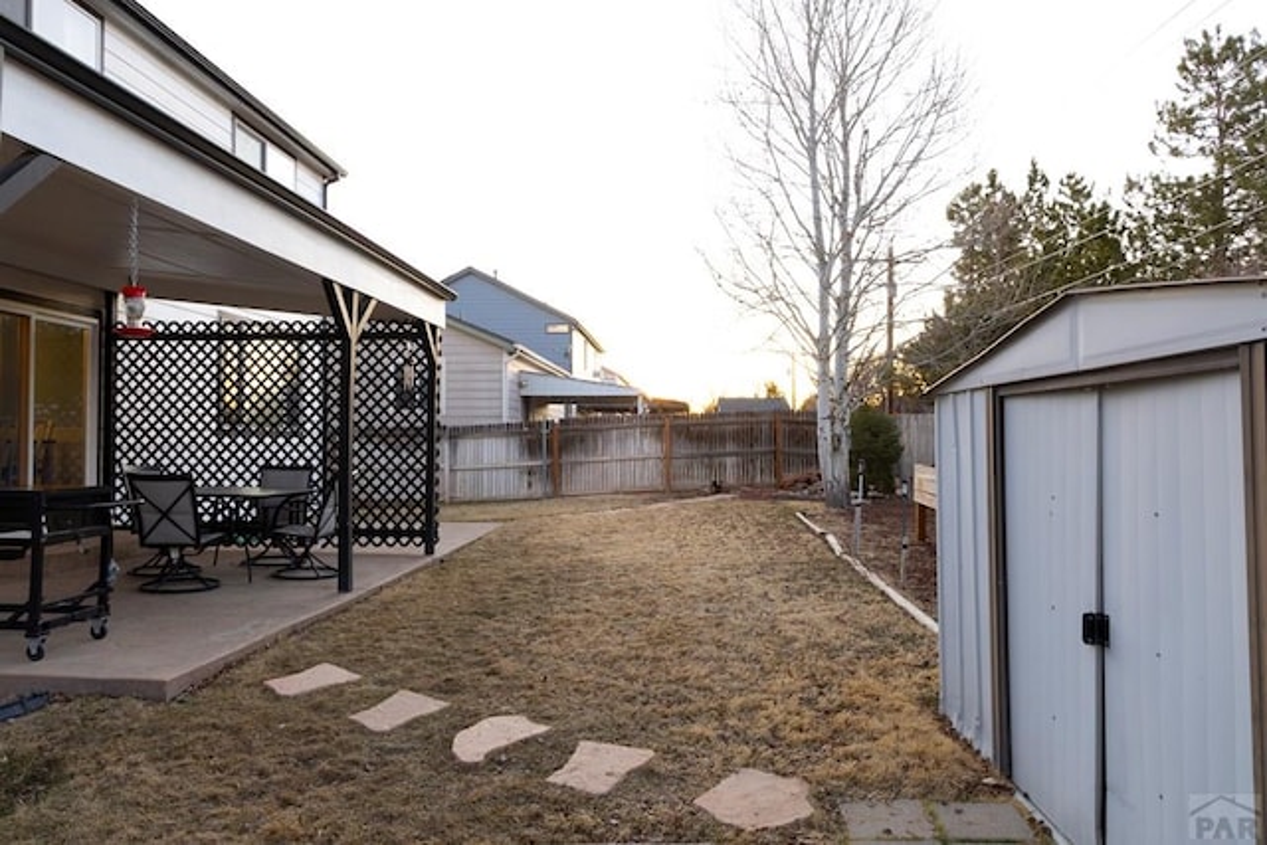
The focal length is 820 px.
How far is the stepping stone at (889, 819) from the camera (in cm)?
295.3
